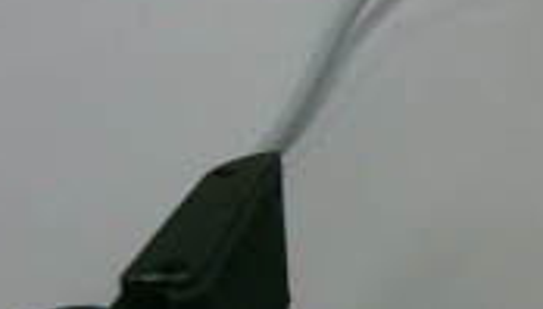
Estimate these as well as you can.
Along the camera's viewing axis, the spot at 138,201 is 25cm out.
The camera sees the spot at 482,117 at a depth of 25cm.
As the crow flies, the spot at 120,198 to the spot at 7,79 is 8cm.
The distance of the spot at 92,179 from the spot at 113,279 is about 4cm.
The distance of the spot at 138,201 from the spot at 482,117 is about 13cm.
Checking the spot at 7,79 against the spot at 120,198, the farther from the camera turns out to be the spot at 7,79.
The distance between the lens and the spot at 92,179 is 26cm.
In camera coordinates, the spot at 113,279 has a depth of 24cm.
